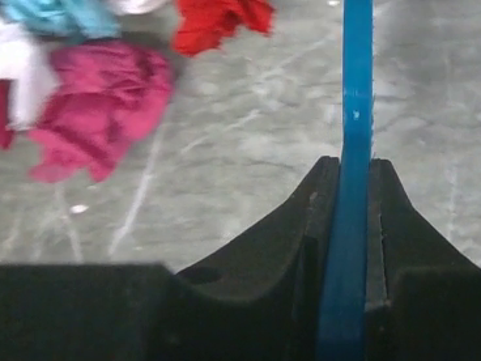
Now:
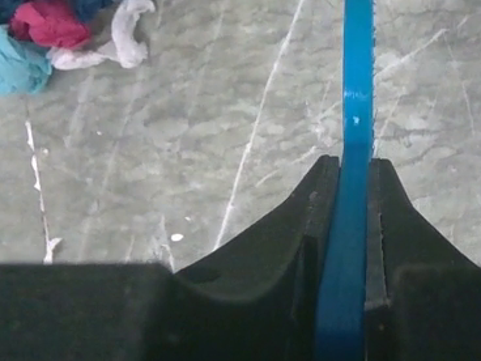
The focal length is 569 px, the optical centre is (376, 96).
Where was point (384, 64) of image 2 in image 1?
hidden
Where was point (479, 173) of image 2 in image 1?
[450, 147]
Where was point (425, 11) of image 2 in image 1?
out of view
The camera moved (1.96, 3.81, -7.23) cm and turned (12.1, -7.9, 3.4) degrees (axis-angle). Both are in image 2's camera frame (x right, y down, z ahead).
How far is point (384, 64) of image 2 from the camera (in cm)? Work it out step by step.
In image 1: hidden, so can't triangulate
Depth ≈ 34.2 cm
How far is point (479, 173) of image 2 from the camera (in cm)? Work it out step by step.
In image 1: (450, 147)
Lens distortion: small
Without the rotation = (450, 147) rotated by (-12.1, 7.9, -3.4) degrees = (544, 269)
Parallax in y = 269 - 173 = 96 px
Pixels from centre = 269 - 96 = 173 px
Depth = (focal length · move down - pixels from centre · move ahead) / parallax = (569 · 3.81 - 173 · (-7.23)) / 96 = (2167.89 - (-1250.79)) / 96 = 3418.68 / 96 = 35.6 cm
